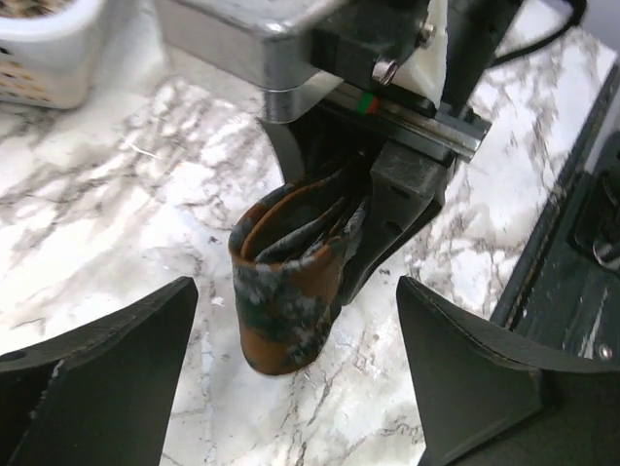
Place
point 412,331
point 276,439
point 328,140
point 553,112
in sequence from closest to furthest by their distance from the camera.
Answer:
point 412,331
point 328,140
point 276,439
point 553,112

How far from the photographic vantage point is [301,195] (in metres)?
0.16

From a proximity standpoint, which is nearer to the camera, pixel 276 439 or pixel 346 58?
pixel 346 58

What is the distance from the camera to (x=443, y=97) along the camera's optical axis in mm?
148

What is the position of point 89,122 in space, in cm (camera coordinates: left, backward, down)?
(17.5, -30.3, -8.8)

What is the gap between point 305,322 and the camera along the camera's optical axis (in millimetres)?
151

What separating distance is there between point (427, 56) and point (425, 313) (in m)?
0.07

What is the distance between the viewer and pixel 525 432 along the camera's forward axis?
0.204 ft

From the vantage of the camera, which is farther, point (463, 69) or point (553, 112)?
point (553, 112)

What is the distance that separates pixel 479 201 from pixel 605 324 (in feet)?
0.51

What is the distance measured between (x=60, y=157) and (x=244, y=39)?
27.2cm

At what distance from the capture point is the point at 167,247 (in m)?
0.28

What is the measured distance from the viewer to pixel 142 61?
33.9cm

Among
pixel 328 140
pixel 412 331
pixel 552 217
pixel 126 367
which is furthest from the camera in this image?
pixel 552 217

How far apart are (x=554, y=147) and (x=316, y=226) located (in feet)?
1.26

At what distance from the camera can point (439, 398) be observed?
102 millimetres

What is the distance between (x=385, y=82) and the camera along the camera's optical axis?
0.262 ft

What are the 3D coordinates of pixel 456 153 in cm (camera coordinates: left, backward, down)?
(-4.7, -12.2, -2.5)

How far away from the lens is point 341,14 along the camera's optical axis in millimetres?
75

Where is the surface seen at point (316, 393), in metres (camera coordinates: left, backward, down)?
(-0.005, -0.258, 0.109)

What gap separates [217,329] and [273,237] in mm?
129

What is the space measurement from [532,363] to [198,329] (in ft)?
0.74
